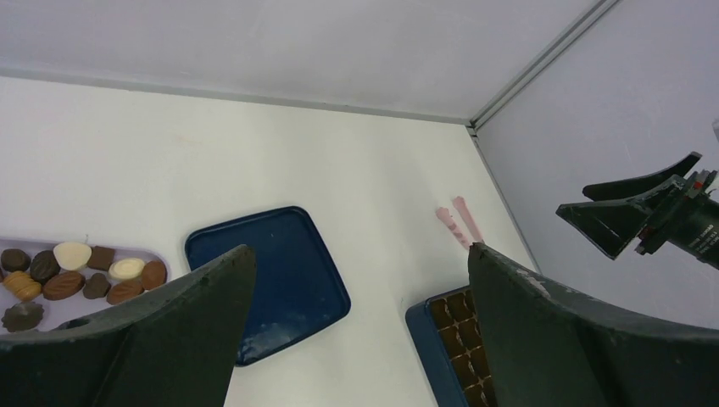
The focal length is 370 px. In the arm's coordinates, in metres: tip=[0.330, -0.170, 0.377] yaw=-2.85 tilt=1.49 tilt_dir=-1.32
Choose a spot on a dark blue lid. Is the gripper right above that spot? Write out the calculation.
Dark blue lid: pixel (300, 298)
Where the gripper would land: (223, 382)
Error right in the image ≈ 0.081 m
Error up in the image ≈ 0.111 m
Image right, in the arm's axes = (cos(yaw), sin(yaw)) = (cos(-2.85), sin(-2.85)) = (-0.958, -0.287)
Image up, in the arm's axes = (-sin(yaw), cos(yaw)) = (0.287, -0.958)
Move = error right · image right + error up · image up = 0.081 · (-0.958, -0.287) + 0.111 · (0.287, -0.958) = (-0.046, -0.130) m
Goal = tip + move = (0.330, -0.170) + (-0.046, -0.130) = (0.284, -0.300) m
Distance to move = √((-0.046)² + (-0.130)²) = 0.138 m
Lined up (within 0.02 m)? 0.138 ≥ 0.02, so no
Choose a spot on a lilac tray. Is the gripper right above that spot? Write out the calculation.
Lilac tray: pixel (64, 309)
Where the gripper would land: (223, 382)
Error right in the image ≈ -0.175 m
Error up in the image ≈ 0.059 m
Image right, in the arm's axes = (cos(yaw), sin(yaw)) = (cos(-2.85), sin(-2.85)) = (-0.958, -0.287)
Image up, in the arm's axes = (-sin(yaw), cos(yaw)) = (0.287, -0.958)
Move = error right · image right + error up · image up = -0.175 · (-0.958, -0.287) + 0.059 · (0.287, -0.958) = (0.185, -0.006) m
Goal = tip + move = (0.330, -0.170) + (0.185, -0.006) = (0.515, -0.176) m
Distance to move = √(0.185² + (-0.006)²) = 0.185 m
Lined up (within 0.02 m)? 0.185 ≥ 0.02, so no
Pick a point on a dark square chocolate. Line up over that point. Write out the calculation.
Dark square chocolate: pixel (103, 253)
Where the gripper would land: (223, 382)
Error right in the image ≈ -0.158 m
Error up in the image ≈ 0.121 m
Image right, in the arm's axes = (cos(yaw), sin(yaw)) = (cos(-2.85), sin(-2.85)) = (-0.958, -0.287)
Image up, in the arm's axes = (-sin(yaw), cos(yaw)) = (0.287, -0.958)
Move = error right · image right + error up · image up = -0.158 · (-0.958, -0.287) + 0.121 · (0.287, -0.958) = (0.186, -0.071) m
Goal = tip + move = (0.330, -0.170) + (0.186, -0.071) = (0.516, -0.241) m
Distance to move = √(0.186² + (-0.071)²) = 0.199 m
Already lined up (within 0.02 m)? 0.199 ≥ 0.02, so no
